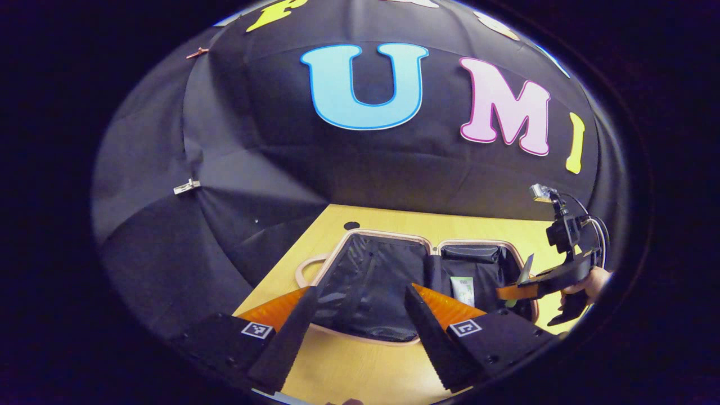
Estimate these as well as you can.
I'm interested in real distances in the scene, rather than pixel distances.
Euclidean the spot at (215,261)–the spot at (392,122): 76.3cm
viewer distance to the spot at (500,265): 35.5cm
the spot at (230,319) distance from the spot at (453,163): 58.7cm
